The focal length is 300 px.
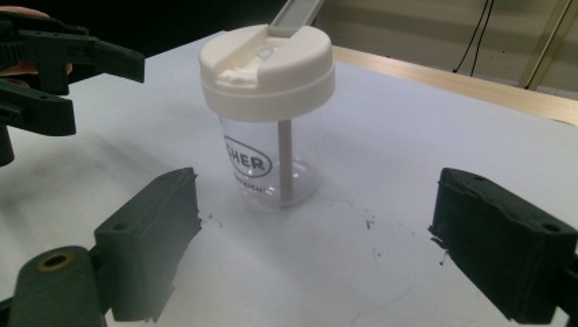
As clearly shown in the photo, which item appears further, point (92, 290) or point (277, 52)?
point (277, 52)

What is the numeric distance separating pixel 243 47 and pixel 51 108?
11.9 centimetres

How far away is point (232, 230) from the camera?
21.4 centimetres

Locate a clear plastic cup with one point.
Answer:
[266,168]

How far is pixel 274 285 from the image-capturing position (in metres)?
0.18

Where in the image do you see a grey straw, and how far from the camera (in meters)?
(285,164), 0.195 meters

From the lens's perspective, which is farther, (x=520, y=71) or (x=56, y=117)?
(x=520, y=71)

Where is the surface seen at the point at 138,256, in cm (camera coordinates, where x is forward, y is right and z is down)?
(6.4, -3.3, 2.0)

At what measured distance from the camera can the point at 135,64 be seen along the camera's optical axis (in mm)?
235

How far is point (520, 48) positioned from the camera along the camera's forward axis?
1169 millimetres

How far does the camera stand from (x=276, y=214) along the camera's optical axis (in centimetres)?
22.3

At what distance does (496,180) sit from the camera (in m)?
0.23

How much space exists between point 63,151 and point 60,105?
165 mm

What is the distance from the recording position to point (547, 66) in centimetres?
114.4

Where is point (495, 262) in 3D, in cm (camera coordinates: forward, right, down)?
(7.3, 5.2, 2.5)

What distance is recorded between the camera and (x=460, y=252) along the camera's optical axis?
0.284 feet

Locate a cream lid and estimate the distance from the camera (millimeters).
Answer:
(266,66), 152 millimeters

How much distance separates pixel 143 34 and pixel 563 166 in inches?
34.22

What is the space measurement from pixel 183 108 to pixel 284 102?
0.782 ft

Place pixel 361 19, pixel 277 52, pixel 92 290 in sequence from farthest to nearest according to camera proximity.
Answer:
pixel 361 19, pixel 277 52, pixel 92 290
